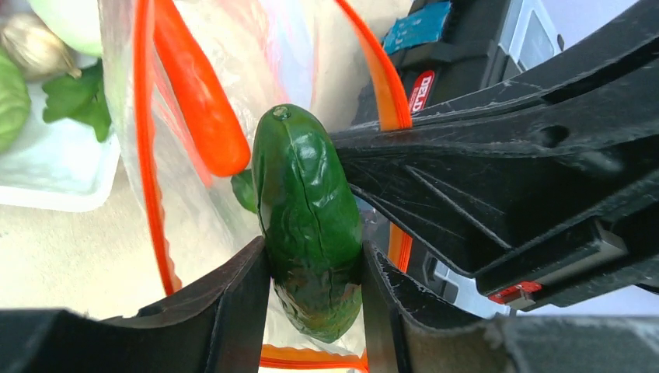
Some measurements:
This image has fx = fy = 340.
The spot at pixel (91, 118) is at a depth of 30.0 cm.
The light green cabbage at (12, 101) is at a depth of 23.1 cm.
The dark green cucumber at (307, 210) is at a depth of 11.2 cm.
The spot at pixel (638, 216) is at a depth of 9.6 cm.
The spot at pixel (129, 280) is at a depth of 32.2 cm.
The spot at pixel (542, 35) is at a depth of 40.9 cm.
